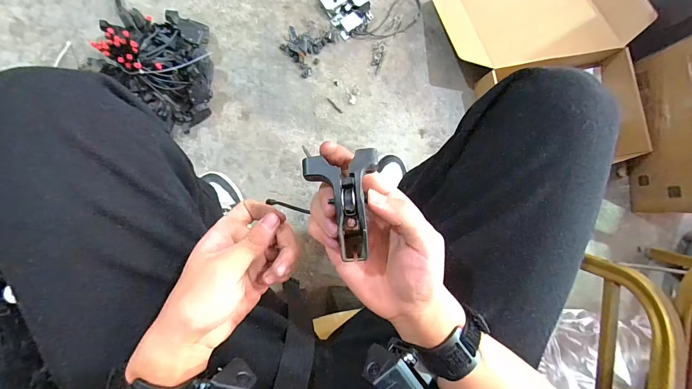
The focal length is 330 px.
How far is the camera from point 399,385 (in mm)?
261

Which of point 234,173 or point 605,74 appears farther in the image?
point 605,74

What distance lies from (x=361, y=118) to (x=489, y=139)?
476 millimetres

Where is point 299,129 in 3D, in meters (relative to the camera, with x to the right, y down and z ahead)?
(-0.108, -0.151, 0.761)

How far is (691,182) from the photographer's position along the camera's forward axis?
0.76 metres

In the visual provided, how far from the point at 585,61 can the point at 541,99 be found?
2.313ft

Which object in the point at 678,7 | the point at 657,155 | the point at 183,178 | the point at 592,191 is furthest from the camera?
the point at 657,155

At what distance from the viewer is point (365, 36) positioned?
78.1cm

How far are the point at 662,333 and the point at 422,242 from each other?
0.44 metres

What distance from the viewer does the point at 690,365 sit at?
1.337 feet

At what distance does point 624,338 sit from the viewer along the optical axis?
0.83 metres

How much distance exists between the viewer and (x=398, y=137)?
31.18 inches

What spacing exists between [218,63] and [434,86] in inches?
20.08

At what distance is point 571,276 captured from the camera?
0.32 meters

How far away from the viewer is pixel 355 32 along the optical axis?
774mm

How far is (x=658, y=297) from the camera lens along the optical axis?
0.44 metres

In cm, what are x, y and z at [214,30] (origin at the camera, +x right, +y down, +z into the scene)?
(-29.8, -37.1, 74.4)

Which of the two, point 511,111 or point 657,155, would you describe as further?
point 657,155

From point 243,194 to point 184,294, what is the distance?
519 millimetres

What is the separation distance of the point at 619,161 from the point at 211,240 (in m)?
1.04

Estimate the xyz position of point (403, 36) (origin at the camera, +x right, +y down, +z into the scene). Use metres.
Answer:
(0.140, -0.387, 0.805)

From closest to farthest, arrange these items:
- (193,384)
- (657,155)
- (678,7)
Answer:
(193,384), (678,7), (657,155)

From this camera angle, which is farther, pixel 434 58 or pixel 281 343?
pixel 434 58
